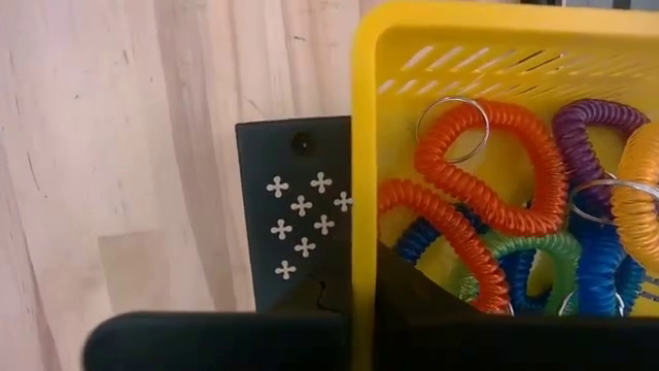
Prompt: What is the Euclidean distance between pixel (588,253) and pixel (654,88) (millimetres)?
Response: Just about 65 millimetres.

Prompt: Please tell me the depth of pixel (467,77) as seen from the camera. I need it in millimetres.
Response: About 109 millimetres from the camera.

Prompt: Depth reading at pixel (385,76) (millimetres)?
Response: That's 103 millimetres.

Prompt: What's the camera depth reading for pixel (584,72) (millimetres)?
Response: Around 107 millimetres.

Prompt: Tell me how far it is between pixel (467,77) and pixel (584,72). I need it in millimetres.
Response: They're about 38 millimetres apart.

